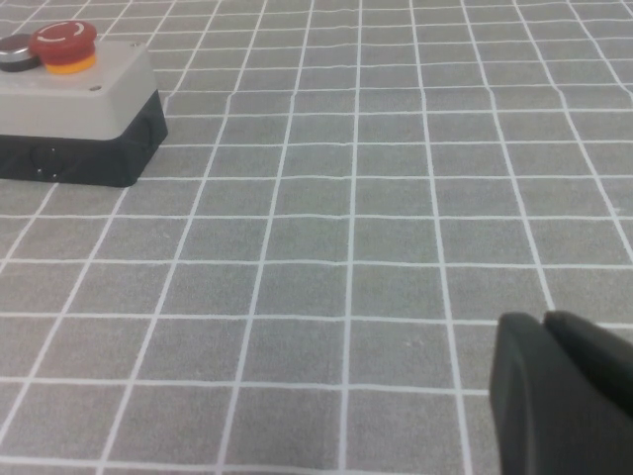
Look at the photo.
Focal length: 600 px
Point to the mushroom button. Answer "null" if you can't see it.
(62, 45)

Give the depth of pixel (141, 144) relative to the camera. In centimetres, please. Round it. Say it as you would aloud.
thirty-nine centimetres

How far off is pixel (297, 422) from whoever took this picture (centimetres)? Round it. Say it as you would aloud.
twenty-five centimetres

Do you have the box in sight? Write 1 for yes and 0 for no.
1

